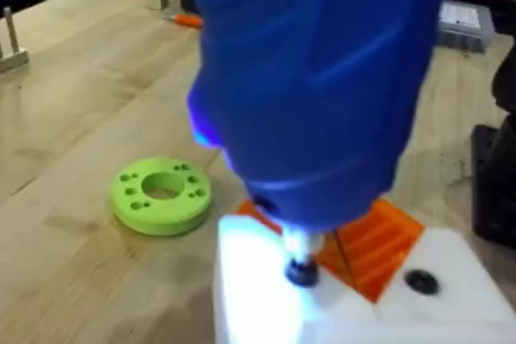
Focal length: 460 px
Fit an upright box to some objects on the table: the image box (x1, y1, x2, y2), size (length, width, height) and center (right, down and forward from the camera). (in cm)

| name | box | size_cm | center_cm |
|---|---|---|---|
| green round disc | [111, 157, 212, 237] | [8.5, 7.9, 2.1] | [-8.5, 2.5, 40.3] |

